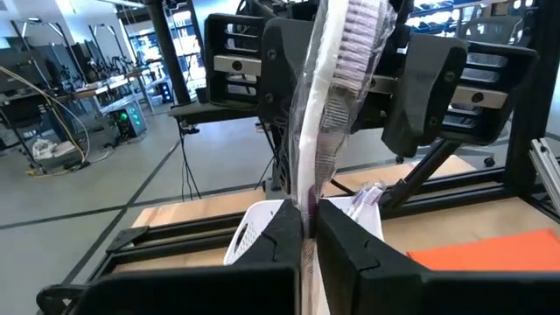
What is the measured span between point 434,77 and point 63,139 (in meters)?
4.758

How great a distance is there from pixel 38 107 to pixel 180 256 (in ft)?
14.178

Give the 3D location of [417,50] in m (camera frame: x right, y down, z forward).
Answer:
(0.068, -0.055, 0.141)

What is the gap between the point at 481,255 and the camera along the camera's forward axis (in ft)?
1.252

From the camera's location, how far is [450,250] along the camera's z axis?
1.307 ft

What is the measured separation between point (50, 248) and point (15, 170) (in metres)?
2.802

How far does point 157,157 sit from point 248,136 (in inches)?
45.51

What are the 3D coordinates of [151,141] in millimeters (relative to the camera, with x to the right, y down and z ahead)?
(-1884, -276, 4077)

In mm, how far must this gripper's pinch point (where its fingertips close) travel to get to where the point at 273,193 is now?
497

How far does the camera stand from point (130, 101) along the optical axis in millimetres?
4469

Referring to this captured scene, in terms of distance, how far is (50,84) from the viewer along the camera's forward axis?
3.597 m

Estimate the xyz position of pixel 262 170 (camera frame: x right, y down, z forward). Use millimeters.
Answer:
(-190, 92, 2664)

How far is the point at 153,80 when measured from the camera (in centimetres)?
487.9

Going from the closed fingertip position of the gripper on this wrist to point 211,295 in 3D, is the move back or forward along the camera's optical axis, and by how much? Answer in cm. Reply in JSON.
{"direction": "back", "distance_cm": 7.3}

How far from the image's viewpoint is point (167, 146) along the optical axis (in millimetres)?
3755

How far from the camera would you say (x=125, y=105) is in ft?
14.027

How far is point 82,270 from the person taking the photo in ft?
5.947

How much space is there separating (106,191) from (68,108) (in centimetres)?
176.4

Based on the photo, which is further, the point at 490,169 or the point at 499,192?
the point at 490,169

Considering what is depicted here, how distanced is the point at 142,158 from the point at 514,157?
371.2 cm

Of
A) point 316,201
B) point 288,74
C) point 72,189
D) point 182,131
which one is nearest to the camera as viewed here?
point 316,201

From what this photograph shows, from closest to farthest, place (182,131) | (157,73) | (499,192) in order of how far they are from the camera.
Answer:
(499,192), (182,131), (157,73)

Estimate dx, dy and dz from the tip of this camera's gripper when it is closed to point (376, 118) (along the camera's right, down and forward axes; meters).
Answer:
(0.050, -0.046, 0.070)

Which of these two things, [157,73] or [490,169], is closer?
[490,169]

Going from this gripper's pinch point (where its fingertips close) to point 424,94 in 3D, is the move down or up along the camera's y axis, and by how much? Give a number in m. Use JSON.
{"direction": "up", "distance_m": 0.049}

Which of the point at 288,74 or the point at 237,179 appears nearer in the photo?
the point at 288,74

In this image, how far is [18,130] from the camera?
3.561 m
